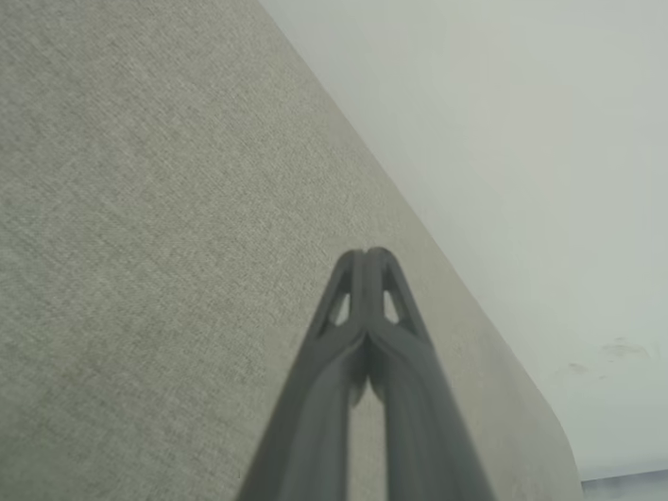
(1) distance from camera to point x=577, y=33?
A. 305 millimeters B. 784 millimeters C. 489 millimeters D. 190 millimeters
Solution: C. 489 millimeters
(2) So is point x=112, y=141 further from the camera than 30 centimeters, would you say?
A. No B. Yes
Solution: A. No
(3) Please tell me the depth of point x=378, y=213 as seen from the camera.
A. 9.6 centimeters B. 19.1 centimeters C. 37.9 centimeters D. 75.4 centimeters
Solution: C. 37.9 centimeters
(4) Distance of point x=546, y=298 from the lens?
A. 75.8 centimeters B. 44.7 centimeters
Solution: A. 75.8 centimeters
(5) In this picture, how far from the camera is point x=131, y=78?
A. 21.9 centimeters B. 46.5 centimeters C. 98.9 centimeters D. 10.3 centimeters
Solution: A. 21.9 centimeters
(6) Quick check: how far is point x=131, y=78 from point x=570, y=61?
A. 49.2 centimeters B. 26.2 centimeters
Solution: A. 49.2 centimeters
